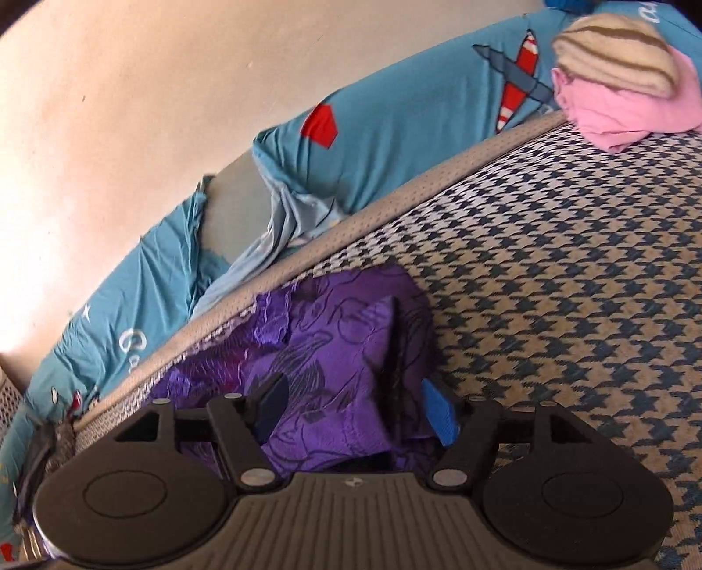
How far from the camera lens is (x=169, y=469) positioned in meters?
0.053

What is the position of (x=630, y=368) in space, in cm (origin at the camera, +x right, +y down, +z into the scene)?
(16.0, 3.7, 13.5)

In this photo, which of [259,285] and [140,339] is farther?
[140,339]

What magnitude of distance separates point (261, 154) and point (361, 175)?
0.450 ft

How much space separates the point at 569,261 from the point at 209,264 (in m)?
0.441

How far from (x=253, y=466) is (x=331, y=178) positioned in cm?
39.8

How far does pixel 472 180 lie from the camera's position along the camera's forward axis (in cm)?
35.0

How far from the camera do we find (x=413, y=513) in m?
0.047

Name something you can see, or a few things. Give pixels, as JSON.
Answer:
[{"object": "purple floral garment", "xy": [334, 351]}]

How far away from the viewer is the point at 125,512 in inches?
1.49

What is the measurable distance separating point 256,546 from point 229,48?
0.563 metres

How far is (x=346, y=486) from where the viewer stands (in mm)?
54

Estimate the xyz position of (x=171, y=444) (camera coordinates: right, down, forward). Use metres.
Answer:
(-0.042, 0.033, 0.063)

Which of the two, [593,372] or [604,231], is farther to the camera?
[604,231]

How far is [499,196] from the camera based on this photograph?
30.1 cm

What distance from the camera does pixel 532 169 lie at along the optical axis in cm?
29.2

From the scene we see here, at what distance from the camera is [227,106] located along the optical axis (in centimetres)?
41.3

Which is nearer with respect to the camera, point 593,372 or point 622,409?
point 622,409
